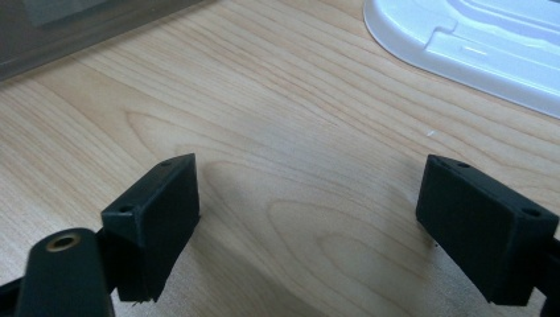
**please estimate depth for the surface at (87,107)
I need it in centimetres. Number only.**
12.8

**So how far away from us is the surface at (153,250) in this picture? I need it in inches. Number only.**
2.5

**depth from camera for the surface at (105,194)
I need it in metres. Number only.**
0.108

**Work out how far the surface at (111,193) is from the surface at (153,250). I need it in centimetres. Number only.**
5.7

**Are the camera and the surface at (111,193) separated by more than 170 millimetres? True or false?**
False.

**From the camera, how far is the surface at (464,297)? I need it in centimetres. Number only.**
8.9

